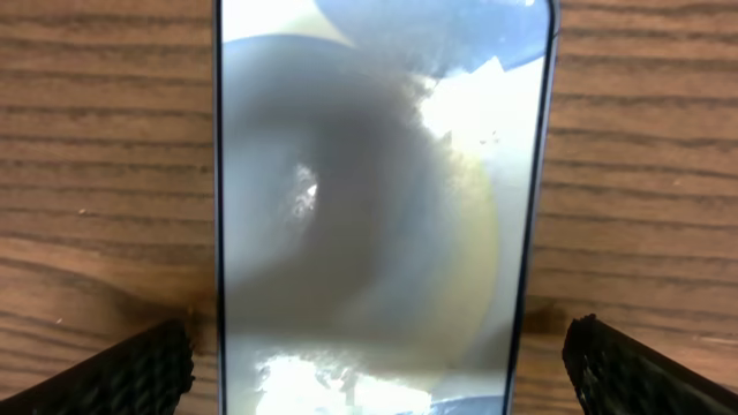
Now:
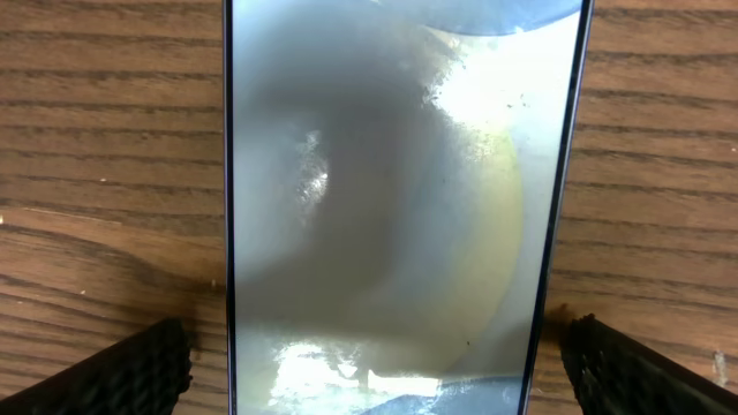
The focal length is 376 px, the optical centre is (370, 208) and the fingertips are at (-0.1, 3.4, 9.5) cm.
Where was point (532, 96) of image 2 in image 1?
[503, 133]
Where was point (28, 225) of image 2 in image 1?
[5, 255]
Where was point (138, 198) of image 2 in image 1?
[117, 229]
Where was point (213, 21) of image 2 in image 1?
[193, 63]
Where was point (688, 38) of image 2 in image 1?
[632, 82]
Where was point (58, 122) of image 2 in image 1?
[37, 156]
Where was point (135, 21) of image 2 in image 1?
[116, 62]
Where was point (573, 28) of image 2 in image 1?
[538, 72]
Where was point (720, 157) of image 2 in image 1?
[665, 190]
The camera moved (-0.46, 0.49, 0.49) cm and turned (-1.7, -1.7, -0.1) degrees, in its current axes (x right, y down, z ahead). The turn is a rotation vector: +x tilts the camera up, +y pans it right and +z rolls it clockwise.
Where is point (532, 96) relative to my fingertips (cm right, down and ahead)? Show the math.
Same point in image 1: (503, 133)
Lens distortion: small
Corrected for the turn = (503, 133) rotated by (1.7, 1.7, 0.1) degrees = (517, 121)
Disparity in y = 121 − 96 = 25 px
Pixels from centre = 121 − 208 = -87 px
Depth = (focal length × move down − pixels from centre × move ahead) ÷ disparity = (376 × 0.49 − (-87) × 0.49) ÷ 25 = (184.24 − (-42.63)) ÷ 25 = 226.87 ÷ 25 = 9.1 cm
Right of the camera = (x − centre x) × depth ÷ focal length = (532 − 370) × 9.1 ÷ 376 = 3.9 cm
Down from the camera = (y − centre y) × depth ÷ focal length = (96 − 208) × 9.1 ÷ 376 = -2.7 cm
Offset = (right, down, depth) − fingertips = (3.9, -2.7, 9.1) − (-0.1, 3.4, 9.5) = (4.0, -6.1, -0.4) cm
Between the fingers? no
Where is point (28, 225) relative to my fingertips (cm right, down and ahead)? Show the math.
Same point in image 1: (5, 255)
Lens distortion: small
Corrected for the turn = (5, 255) rotated by (1.7, 1.7, 0.1) degrees = (27, 242)
Disparity in y = 242 − 225 = 17 px
Pixels from centre = 242 − 208 = 34 px
Depth = (focal length × move down − pixels from centre × move ahead) ÷ disparity = (376 × 0.49 − 34 × 0.49) ÷ 17 = (184.24 − 16.66) ÷ 17 = 167.58 ÷ 17 = 9.9 cm
Right of the camera = (x − centre x) × depth ÷ focal length = (28 − 370) × 9.9 ÷ 376 = -9.0 cm
Down from the camera = (y − centre y) × depth ÷ focal length = (225 − 208) × 9.9 ÷ 376 = 0.4 cm
Offset = (right, down, depth) − fingertips = (-9.0, 0.4, 9.9) − (-0.1, 3.4, 9.5) = (-8.9, -3.0, 0.4) cm
Between the fingers? no
